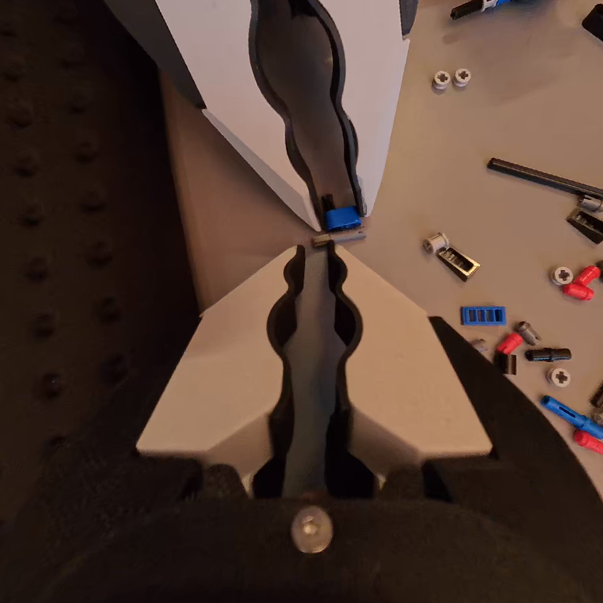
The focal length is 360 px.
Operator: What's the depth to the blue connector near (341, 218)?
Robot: roughly 5.9 inches
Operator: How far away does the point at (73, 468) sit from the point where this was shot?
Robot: roughly 2.5 inches
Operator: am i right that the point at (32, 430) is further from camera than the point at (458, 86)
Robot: no
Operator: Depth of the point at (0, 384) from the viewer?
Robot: roughly 5.2 inches
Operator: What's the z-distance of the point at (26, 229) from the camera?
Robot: roughly 5.5 inches
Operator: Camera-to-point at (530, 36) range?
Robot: roughly 6.5 inches
